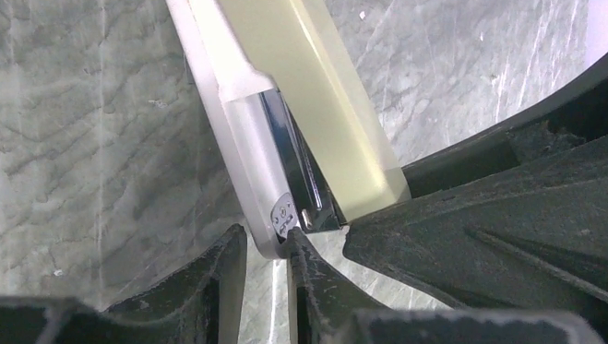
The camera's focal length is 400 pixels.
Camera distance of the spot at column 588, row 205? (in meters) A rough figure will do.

0.10

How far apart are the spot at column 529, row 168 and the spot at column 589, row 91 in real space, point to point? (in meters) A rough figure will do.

0.04

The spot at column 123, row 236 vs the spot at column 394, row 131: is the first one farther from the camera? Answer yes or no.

No.

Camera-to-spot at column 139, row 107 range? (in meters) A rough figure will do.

0.13

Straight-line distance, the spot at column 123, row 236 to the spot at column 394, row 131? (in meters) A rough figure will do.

0.16

